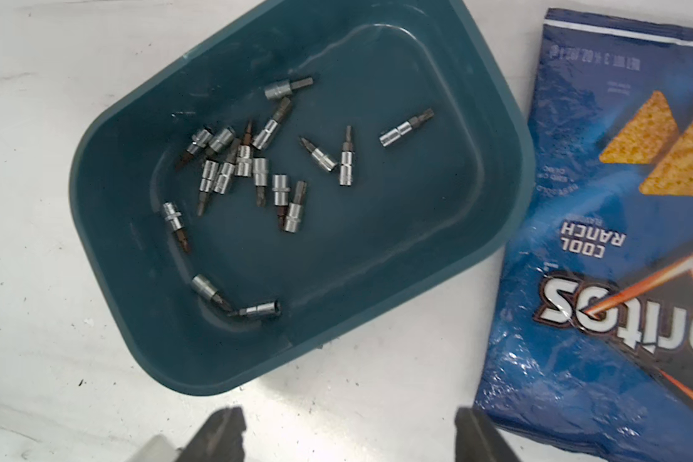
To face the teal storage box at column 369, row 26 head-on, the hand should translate 11 millimeters right and 55 millimeters up.
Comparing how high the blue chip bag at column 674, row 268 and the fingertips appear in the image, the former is higher.
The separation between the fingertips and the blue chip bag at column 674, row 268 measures 228 millimeters.
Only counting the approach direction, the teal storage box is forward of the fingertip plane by 231 millimeters.
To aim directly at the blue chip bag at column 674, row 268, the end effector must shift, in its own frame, down.
